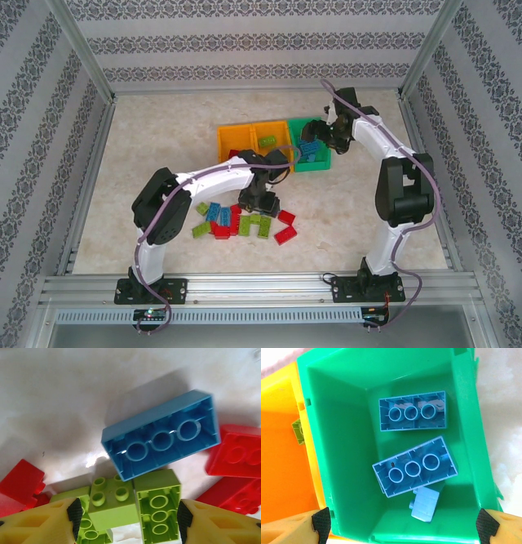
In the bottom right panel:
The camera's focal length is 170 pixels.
1. how far sideways is the green bin at (349, 456) from the tool tip
Reply in plain English.
Probably 0.048 m to the left.
2. What is the depth gap between the gripper fingertips and the green bin at (349, 456), along the approach direction only? Reply in plain English.
Approx. 0.072 m.
